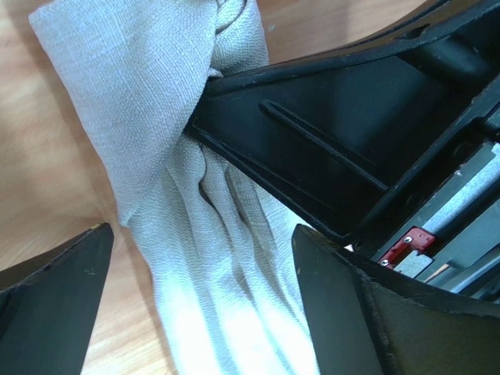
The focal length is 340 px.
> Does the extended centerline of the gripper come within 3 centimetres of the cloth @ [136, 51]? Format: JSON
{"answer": false}
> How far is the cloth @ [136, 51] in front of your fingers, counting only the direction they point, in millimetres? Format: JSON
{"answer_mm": 25}
